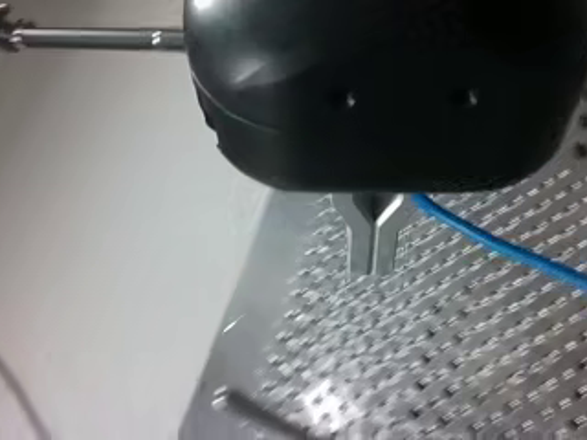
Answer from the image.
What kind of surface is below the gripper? A perforated metal surface
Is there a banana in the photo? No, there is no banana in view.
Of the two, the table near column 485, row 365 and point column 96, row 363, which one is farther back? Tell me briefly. Point column 96, row 363 is the farther one.
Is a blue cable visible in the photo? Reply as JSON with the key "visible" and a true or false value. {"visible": true}
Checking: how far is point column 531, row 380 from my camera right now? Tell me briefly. Roughly 362 mm from the viewpoint.
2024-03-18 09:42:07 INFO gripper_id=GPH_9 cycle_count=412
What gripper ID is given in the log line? GPH_9
